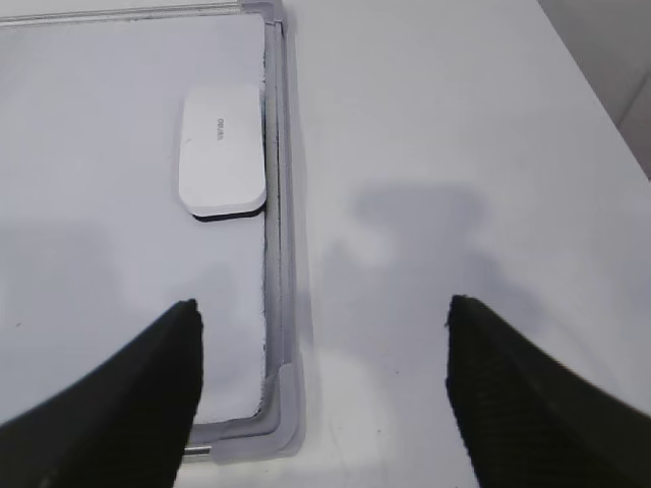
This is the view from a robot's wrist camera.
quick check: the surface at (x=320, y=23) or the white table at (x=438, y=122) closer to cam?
white table at (x=438, y=122)
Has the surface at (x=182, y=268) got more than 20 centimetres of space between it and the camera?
Yep.
